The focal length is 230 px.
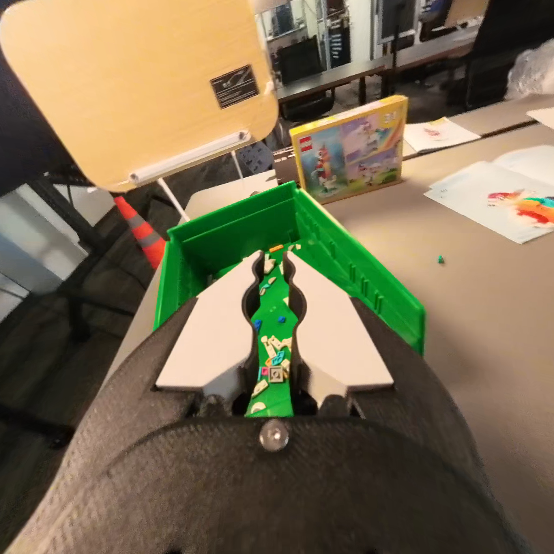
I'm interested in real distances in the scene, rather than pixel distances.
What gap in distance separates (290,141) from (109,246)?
8.624 feet

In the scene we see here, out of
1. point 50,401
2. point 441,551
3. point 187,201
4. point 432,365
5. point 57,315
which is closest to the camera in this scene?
point 441,551

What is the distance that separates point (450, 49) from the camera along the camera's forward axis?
169.0 centimetres

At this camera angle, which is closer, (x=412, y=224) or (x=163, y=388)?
(x=163, y=388)

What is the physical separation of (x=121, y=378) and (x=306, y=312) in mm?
62

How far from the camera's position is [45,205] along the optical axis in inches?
84.43

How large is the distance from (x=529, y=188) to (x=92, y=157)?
0.682 meters

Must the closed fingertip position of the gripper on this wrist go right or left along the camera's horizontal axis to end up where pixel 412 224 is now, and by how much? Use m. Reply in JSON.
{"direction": "right", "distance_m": 0.219}

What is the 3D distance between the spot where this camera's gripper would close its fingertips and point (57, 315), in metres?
2.408

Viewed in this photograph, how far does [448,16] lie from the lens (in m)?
1.842

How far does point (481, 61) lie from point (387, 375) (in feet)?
8.168

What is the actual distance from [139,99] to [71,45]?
9.3 cm

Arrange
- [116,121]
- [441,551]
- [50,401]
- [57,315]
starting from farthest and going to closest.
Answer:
[57,315], [50,401], [116,121], [441,551]

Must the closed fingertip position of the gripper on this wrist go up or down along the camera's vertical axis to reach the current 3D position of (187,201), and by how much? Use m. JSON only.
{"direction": "up", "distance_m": 0.903}

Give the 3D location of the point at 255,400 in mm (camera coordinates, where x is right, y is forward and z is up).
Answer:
(-23, 248, -132)

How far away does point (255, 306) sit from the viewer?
0.105 m

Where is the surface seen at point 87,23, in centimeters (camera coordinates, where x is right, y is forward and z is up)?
(-25.7, 31.5, 34.4)

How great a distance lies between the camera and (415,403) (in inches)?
2.37

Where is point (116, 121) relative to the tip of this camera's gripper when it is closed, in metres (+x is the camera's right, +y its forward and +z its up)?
(-0.251, 0.210, 0.228)

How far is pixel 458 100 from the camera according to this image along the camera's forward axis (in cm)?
173.4

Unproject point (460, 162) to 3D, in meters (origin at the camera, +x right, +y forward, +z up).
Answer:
(0.365, 0.461, 0.227)

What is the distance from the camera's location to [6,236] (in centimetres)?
179.3

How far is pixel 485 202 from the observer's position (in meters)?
0.361

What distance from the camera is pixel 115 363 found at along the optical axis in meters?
0.334

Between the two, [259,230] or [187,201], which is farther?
[187,201]

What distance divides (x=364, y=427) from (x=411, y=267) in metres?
0.317
